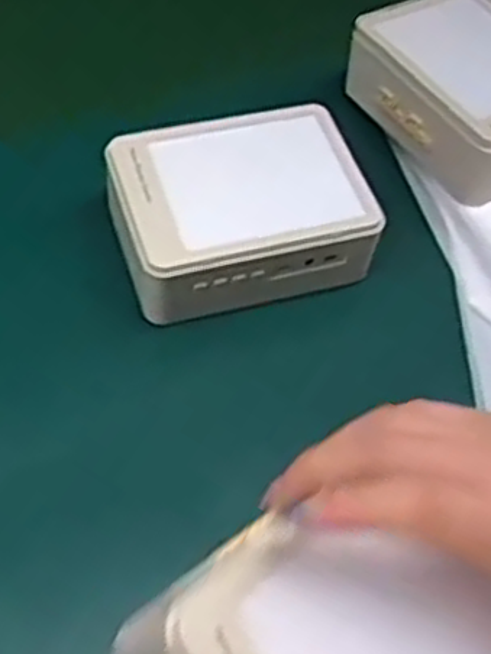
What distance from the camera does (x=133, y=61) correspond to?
0.748 meters

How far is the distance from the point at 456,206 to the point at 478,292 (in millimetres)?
63

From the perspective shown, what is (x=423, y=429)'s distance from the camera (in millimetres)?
370

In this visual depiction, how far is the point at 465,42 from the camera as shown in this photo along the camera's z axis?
62.8 centimetres

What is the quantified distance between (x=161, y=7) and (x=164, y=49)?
0.123ft

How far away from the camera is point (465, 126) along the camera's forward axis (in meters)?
0.567

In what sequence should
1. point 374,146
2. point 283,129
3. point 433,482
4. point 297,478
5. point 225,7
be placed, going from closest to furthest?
point 433,482
point 297,478
point 283,129
point 374,146
point 225,7

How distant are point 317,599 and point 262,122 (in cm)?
31.2

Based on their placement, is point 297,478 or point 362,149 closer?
point 297,478

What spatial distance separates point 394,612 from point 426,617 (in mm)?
11

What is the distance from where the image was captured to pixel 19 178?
0.637 meters

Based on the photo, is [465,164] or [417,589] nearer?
[417,589]

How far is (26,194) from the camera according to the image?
0.636 metres

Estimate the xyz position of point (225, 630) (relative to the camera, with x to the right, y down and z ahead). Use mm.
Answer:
(-7, 97, 319)

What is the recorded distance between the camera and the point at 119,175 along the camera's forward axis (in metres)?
0.549

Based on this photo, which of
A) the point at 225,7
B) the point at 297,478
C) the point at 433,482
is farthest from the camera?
the point at 225,7

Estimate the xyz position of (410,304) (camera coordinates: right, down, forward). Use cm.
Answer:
(9.8, -1.4, 58.2)

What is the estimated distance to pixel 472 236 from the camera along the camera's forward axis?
1.934ft

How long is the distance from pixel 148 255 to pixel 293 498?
192 mm

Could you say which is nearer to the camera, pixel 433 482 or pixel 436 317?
pixel 433 482

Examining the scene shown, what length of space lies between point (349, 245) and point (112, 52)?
30.8 centimetres

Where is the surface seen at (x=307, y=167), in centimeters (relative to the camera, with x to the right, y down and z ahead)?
(3.7, -9.4, 56.9)

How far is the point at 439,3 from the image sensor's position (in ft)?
2.069
